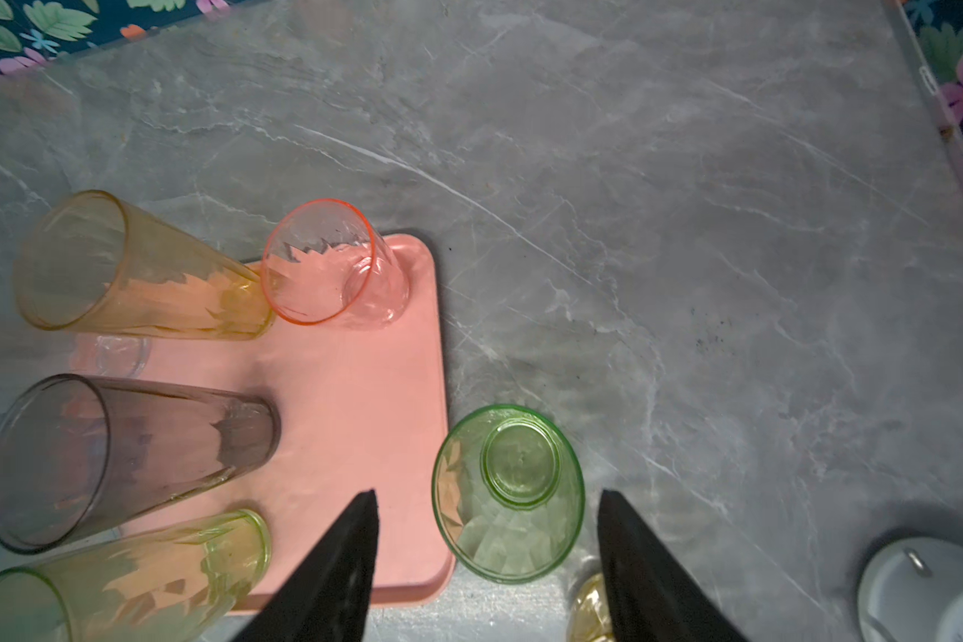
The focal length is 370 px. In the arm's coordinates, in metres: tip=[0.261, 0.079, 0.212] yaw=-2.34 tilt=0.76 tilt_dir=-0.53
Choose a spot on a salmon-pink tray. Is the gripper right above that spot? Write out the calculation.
Salmon-pink tray: pixel (354, 388)
Spot straight below the gripper: (536, 444)
Gap right in the picture ≈ -0.155 m
Gap up in the picture ≈ 0.041 m
Picture right, in the arm's axes = (cos(yaw), sin(yaw)) = (cos(-2.34), sin(-2.34)) = (-0.696, -0.718)
Picture up, in the arm's axes = (-sin(yaw), cos(yaw)) = (0.718, -0.696)
Move = gap right × picture right + gap up × picture up = -0.155 × (-0.696, -0.718) + 0.041 × (0.718, -0.696) = (0.137, 0.083) m
Target = tip + move = (0.261, 0.079) + (0.137, 0.083) = (0.398, 0.162) m
Distance to move = √(0.137² + 0.083²) = 0.160 m
Lined up (within 0.02 m)? 0.160 ≥ 0.02, so no
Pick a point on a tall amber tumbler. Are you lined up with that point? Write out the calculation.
Tall amber tumbler: pixel (173, 277)
Spot straight below the gripper: (536, 444)
Gap right in the picture ≈ -0.226 m
Gap up in the picture ≈ 0.101 m
Picture right, in the arm's axes = (cos(yaw), sin(yaw)) = (cos(-2.34), sin(-2.34)) = (-0.696, -0.718)
Picture up, in the arm's axes = (-sin(yaw), cos(yaw)) = (0.718, -0.696)
Move = gap right × picture right + gap up × picture up = -0.226 × (-0.696, -0.718) + 0.101 × (0.718, -0.696) = (0.230, 0.092) m
Target = tip + move = (0.261, 0.079) + (0.230, 0.092) = (0.491, 0.171) m
Distance to move = √(0.230² + 0.092²) = 0.248 m
Lined up (within 0.02 m)? 0.248 ≥ 0.02, so no
